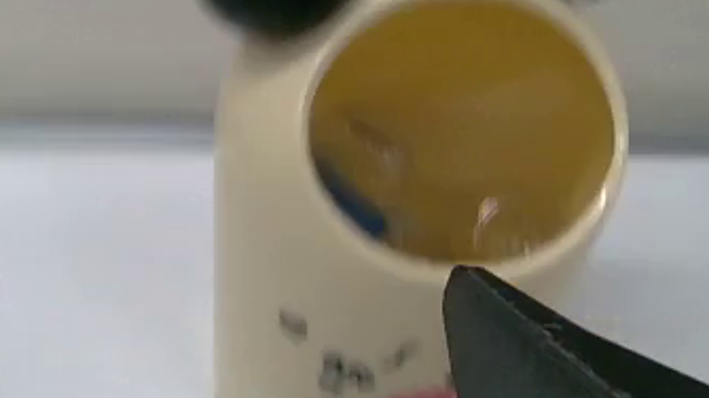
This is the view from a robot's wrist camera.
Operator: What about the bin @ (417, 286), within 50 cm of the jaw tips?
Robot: Yes
